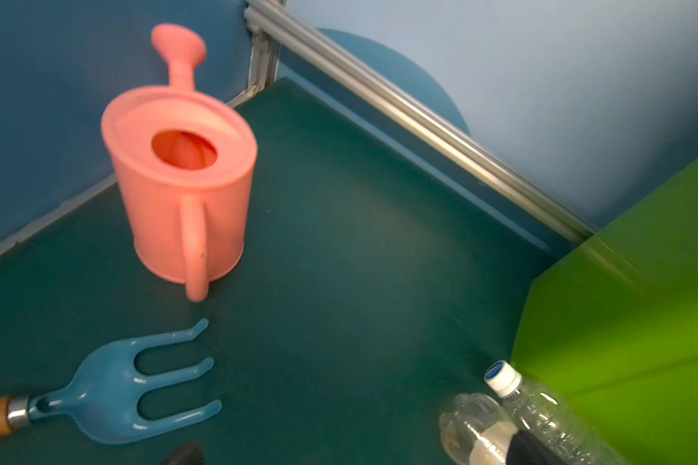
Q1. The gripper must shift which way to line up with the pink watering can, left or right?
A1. left

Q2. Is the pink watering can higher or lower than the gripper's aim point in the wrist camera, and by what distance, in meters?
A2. 0.069 meters up

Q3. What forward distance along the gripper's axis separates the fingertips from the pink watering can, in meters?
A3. about 0.175 meters

